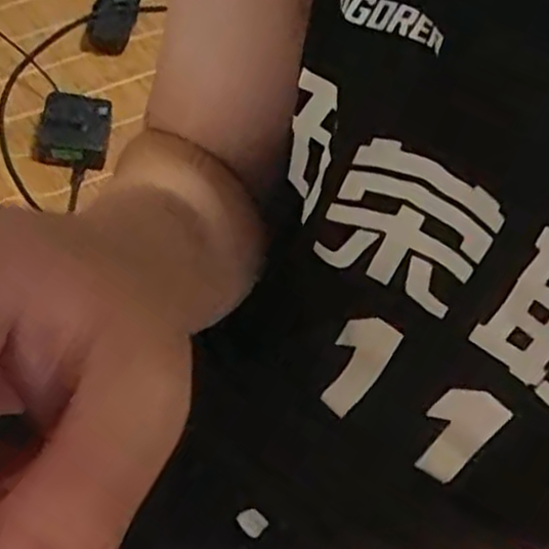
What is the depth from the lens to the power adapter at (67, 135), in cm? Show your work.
Edges: (81, 94), (67, 167)
Real size parallel to the image plane ~ 8.2 cm
Size in the image = sqrt((81 - 67)**2 + (167 - 94)**2) = 74 px
Focal length ~ 730 px
Depth = focal length * real size / size in the image = 730 * 8.2 / 74 = 80.9 cm
